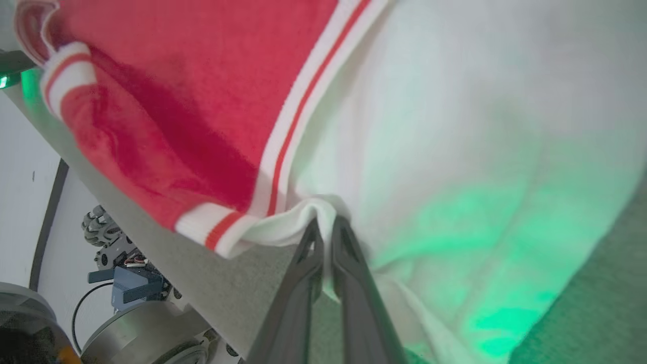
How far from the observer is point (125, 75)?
0.147 metres

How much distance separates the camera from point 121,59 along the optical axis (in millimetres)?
145

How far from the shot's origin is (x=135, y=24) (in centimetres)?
13.5

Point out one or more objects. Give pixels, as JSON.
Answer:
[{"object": "garment", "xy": [455, 127]}]

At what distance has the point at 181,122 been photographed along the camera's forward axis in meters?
0.132

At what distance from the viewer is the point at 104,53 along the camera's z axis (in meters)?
0.149

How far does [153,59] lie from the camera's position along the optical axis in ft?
0.442

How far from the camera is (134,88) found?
5.71 inches
